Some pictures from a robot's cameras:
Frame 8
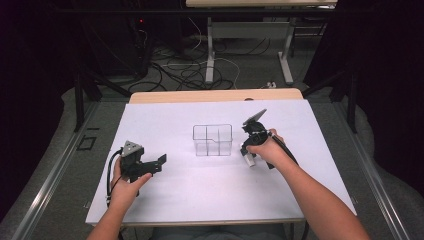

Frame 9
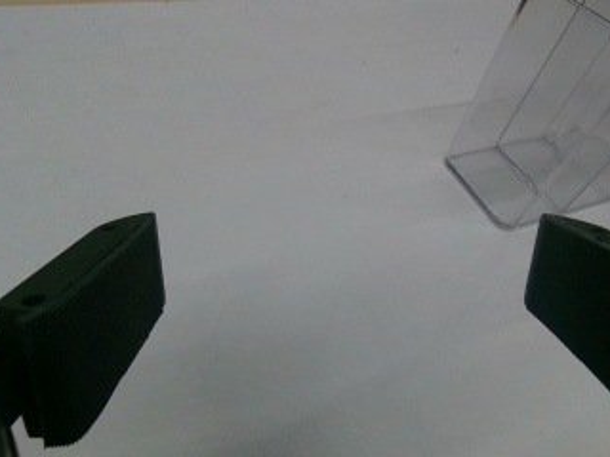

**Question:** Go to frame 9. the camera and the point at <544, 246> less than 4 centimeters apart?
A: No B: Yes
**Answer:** A

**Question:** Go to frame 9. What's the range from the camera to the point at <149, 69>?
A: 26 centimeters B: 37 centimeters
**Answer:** A

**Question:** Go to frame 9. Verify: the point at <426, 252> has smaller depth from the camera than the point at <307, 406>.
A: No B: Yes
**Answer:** A

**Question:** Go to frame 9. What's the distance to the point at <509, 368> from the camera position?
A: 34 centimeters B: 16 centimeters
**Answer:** B

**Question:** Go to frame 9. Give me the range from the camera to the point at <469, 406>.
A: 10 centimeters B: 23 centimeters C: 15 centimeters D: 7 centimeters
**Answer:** C

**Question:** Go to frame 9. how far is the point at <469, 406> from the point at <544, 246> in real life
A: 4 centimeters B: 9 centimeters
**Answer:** B

